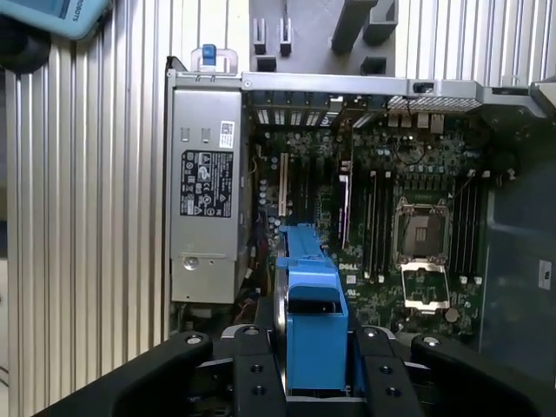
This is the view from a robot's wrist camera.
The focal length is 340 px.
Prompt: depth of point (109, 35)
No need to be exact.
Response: The depth is 19 inches.

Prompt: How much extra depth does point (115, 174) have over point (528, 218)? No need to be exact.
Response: The gap is 4 inches.

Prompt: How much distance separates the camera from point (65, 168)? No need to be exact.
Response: The camera is 20 inches from point (65, 168).

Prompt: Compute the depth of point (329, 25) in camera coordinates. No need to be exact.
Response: 19 inches or so.

